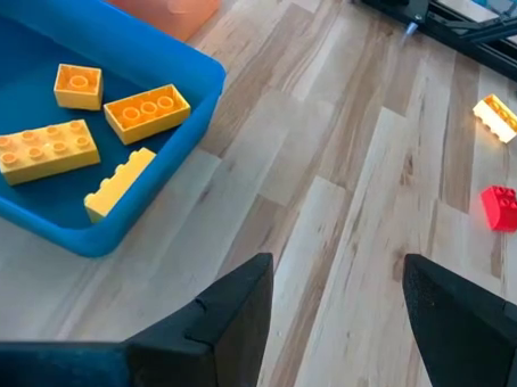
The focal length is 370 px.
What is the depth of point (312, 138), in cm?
39.4
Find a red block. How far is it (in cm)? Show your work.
Position in the image: (502, 206)
Edge pixels: (496, 185), (508, 232)
Size in pixels = sqrt((508 - 496)^2 + (232 - 185)^2) = 49 px
Physical size: about 5.3 cm
Distance from the camera = focal length * physical size / size in pixels = 370 * 5.3 / 49 = 40.0 cm
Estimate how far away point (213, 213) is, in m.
0.318
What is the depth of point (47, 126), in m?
0.308
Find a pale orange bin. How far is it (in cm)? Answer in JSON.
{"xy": [167, 18], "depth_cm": 36.6}
